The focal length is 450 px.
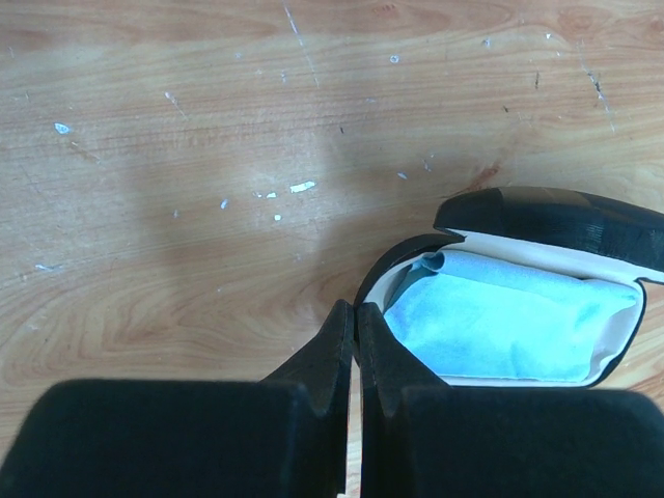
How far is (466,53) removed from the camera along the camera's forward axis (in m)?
0.162

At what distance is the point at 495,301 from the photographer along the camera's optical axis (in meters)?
0.162

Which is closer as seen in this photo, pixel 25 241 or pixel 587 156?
pixel 25 241

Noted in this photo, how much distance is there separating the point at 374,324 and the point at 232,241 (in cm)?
5.9

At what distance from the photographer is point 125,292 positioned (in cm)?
14.3

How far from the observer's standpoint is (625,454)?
0.029 meters

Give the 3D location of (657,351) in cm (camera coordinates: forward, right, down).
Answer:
(24.9, 19.2, 6.0)

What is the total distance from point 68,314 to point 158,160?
0.177 ft

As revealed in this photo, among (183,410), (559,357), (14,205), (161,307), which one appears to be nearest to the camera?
(183,410)

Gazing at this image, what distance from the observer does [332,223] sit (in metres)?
0.161

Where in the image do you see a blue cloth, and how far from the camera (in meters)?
(505, 332), 0.169 meters

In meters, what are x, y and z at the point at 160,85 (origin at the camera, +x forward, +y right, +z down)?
(0.132, -0.049, -0.047)

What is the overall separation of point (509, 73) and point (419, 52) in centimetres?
4.1

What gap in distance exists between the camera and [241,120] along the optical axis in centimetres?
14.2

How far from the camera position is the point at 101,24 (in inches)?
4.89

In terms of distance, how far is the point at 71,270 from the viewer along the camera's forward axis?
0.137m

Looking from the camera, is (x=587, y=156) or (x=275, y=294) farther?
(x=587, y=156)

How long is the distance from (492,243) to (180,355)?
4.25 inches
